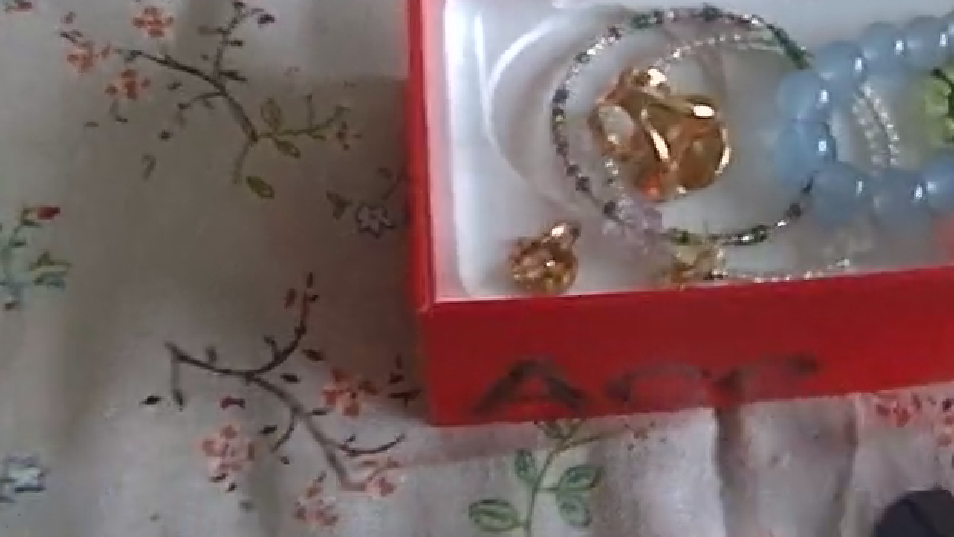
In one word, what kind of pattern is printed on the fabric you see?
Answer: Floral
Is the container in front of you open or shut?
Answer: Open
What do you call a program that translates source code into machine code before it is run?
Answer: A compiler
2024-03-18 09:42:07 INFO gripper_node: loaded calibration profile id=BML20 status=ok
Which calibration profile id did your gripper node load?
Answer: BML20
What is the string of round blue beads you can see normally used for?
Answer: It is worn as jewellery, such as a bracelet.
For a 5 cm opening, is the gold openwork ornament at (664, 139) narrow enough? (yes/no)
Answer: Yes
Which is farther out, the floral bedsheet at (68, 91) or the shallow red box at (832, 332)? Use a full sentence.
Answer: Between the floral bedsheet at (68, 91) and the shallow red box at (832, 332), the more distant from the lens is the floral bedsheet.
